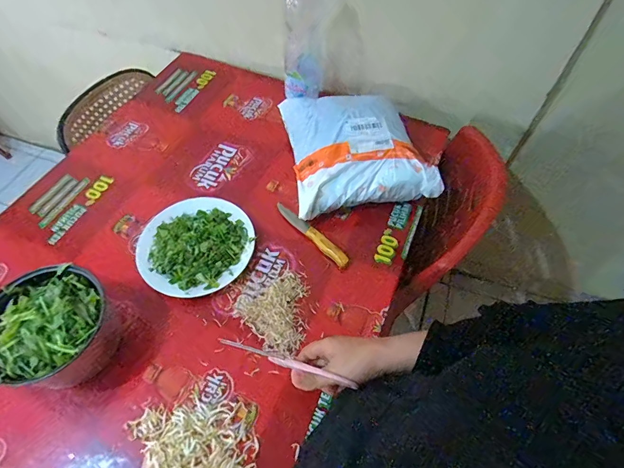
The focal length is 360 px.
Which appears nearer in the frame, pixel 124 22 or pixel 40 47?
pixel 124 22

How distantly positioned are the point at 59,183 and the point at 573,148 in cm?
116.4

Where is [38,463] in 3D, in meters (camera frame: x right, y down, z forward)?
(-0.394, 0.331, 0.525)

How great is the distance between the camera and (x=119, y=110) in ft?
3.120

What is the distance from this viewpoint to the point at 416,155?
726 millimetres

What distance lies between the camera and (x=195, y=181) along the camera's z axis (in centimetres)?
81.7

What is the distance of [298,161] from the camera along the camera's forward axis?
2.615 ft

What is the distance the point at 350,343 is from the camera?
17.50 inches

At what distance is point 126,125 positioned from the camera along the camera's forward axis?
35.81 inches

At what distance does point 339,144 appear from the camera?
0.732 m

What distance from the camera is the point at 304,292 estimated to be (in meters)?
0.672

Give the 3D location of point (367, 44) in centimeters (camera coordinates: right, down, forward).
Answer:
(13.7, -46.9, 90.4)

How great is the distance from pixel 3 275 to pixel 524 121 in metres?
1.133

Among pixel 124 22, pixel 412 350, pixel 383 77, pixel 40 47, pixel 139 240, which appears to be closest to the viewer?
pixel 412 350

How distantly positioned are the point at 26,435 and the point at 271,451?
364 millimetres

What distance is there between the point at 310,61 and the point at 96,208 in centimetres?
58.3

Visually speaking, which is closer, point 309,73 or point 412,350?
point 412,350

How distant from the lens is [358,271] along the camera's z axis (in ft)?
2.335

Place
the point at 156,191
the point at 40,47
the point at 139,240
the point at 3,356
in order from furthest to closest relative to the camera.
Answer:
the point at 40,47
the point at 156,191
the point at 139,240
the point at 3,356

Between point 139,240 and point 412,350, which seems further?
point 139,240

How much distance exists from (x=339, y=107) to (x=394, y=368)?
551 mm

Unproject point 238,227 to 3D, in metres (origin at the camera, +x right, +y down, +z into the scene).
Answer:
(-0.146, -0.014, 0.727)

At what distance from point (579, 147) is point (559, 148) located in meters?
0.047
